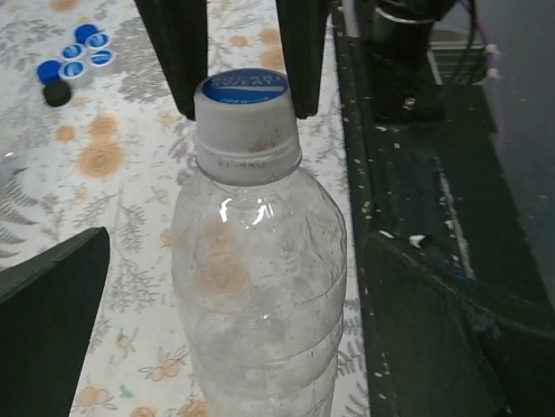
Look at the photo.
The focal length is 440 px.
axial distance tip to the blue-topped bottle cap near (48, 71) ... 32.7cm
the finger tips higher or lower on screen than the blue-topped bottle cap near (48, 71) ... lower
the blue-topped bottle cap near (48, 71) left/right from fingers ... left: 21.3cm
